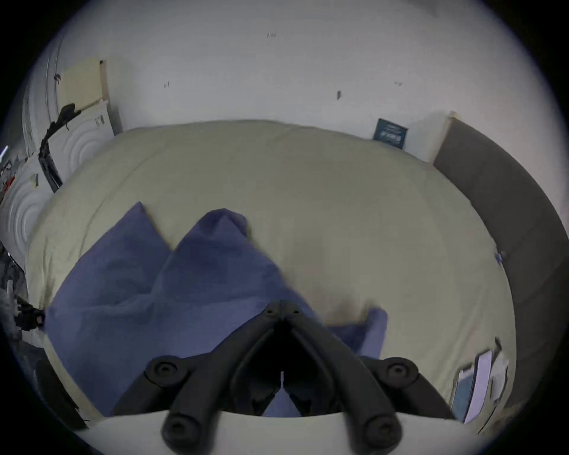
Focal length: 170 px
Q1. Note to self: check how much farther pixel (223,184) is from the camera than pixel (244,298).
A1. Pixel (223,184) sits 13.6cm further back.

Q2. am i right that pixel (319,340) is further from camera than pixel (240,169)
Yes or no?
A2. no

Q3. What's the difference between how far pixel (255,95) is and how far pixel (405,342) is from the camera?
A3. 50.6cm, approximately.

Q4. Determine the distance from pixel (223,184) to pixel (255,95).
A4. Around 65.9cm, point to point.

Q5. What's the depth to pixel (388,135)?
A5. That's 66.8cm.

